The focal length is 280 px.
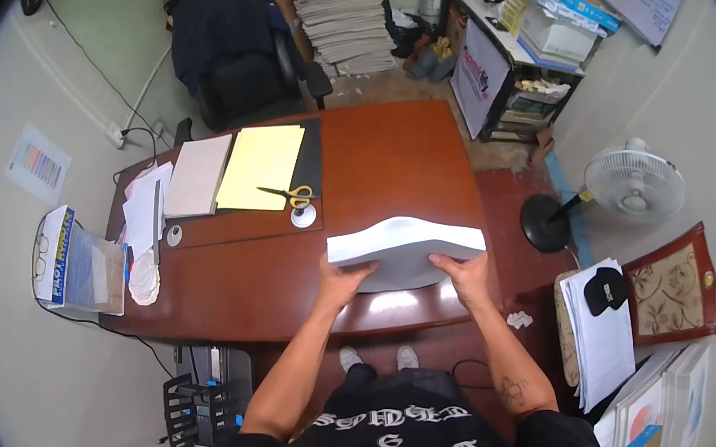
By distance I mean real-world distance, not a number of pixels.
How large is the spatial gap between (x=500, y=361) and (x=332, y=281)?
289mm

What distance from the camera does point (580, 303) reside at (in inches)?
30.14

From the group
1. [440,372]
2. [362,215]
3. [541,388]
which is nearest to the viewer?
[541,388]

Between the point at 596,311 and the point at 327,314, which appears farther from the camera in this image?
the point at 596,311

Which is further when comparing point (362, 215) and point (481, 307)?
point (362, 215)

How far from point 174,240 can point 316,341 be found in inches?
24.08

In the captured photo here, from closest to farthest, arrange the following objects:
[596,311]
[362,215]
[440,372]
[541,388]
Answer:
[541,388] → [440,372] → [362,215] → [596,311]

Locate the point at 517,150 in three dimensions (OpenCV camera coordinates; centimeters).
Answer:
(102.6, -48.6, 153.0)

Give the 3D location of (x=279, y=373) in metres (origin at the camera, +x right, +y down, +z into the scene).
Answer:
(-0.118, 0.220, 0.352)

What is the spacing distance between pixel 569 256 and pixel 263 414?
1688 millimetres

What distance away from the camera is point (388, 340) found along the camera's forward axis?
54.97 inches

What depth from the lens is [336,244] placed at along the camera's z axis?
360 millimetres

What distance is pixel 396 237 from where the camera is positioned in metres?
0.357

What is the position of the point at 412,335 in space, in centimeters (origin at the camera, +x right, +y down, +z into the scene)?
(30.2, 62.2, 142.2)

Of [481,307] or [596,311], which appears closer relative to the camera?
[481,307]

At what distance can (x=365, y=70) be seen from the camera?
1889 mm

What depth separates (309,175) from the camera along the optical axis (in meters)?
0.744

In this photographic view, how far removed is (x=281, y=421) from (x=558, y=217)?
168.5 centimetres

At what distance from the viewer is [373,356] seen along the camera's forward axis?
1.244 m

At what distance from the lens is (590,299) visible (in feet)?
2.530

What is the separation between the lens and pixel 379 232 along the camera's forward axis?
36.8cm

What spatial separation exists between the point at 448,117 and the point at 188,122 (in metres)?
1.072

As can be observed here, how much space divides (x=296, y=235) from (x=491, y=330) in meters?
0.505
